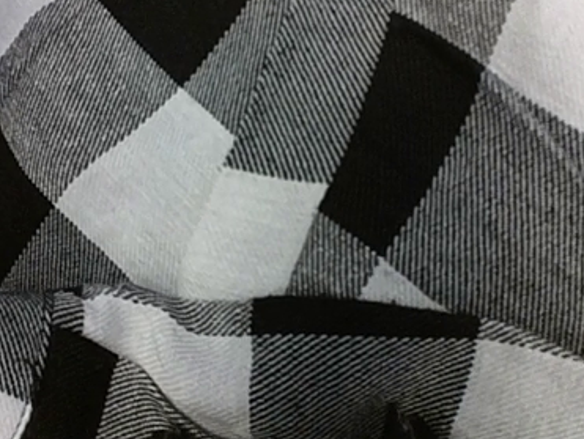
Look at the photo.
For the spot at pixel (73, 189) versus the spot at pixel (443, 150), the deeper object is the spot at pixel (73, 189).
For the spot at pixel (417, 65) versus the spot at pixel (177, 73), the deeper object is the spot at pixel (177, 73).
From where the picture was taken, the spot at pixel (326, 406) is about 91 millimeters away.
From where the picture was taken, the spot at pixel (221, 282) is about 102 millimeters away.
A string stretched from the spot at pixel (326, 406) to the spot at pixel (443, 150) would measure 49 millimeters.
